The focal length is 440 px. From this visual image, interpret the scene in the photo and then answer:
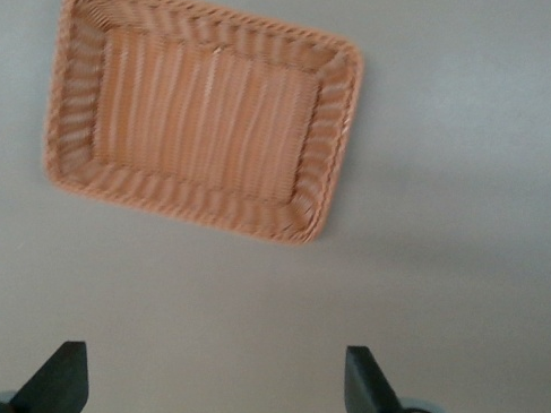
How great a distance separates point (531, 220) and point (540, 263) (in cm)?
6.3

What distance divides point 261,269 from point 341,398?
0.755 feet

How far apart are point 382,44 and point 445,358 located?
0.440 metres

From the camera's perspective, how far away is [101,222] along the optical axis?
579 mm

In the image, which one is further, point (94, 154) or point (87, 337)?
point (87, 337)

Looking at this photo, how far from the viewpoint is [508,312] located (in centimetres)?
63.2

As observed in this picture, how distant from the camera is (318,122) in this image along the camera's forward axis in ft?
1.801

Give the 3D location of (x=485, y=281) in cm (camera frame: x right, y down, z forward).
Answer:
(28.8, 10.3, 62.1)

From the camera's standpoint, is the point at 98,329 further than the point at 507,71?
Yes

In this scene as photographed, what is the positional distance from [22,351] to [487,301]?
667 mm

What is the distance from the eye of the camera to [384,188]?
1.930ft

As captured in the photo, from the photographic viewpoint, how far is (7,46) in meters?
0.528

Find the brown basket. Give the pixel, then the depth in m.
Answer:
[218,16], 0.479 m

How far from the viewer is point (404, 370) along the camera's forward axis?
0.643m

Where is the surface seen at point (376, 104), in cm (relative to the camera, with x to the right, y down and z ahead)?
(12.7, -12.9, 56.5)

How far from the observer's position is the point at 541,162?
59.1 cm

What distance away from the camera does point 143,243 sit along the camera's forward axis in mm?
588

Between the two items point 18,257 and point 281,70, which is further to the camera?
point 18,257
